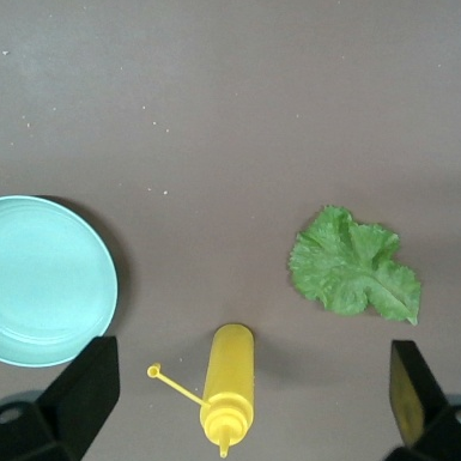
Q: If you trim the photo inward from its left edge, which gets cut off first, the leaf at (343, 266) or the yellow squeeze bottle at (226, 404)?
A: the yellow squeeze bottle
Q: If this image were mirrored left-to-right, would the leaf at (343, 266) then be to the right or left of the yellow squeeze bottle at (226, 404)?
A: left
